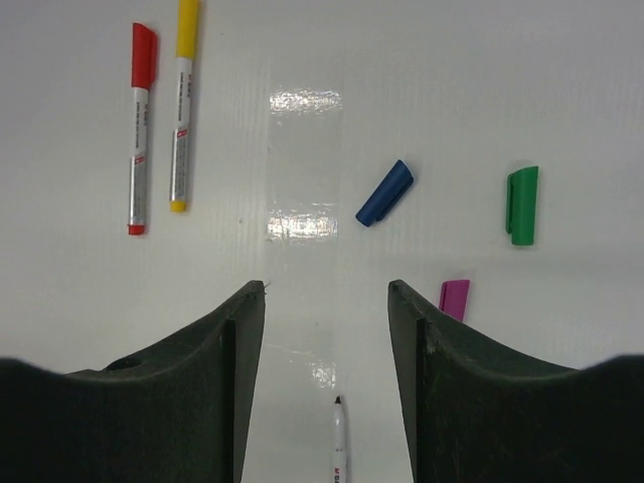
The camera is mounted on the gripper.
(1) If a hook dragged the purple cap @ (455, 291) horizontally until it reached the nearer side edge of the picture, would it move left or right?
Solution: Right.
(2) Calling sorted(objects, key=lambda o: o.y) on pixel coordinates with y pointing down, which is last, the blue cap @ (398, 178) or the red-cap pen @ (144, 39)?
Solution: The blue cap.
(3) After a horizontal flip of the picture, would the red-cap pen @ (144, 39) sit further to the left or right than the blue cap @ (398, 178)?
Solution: Right.
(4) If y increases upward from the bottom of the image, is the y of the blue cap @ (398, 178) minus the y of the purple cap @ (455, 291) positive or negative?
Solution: Positive.
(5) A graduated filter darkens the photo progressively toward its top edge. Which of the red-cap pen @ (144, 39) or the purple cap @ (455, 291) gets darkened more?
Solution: The red-cap pen.
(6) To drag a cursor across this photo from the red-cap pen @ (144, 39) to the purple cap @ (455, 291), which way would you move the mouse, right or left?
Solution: Right.
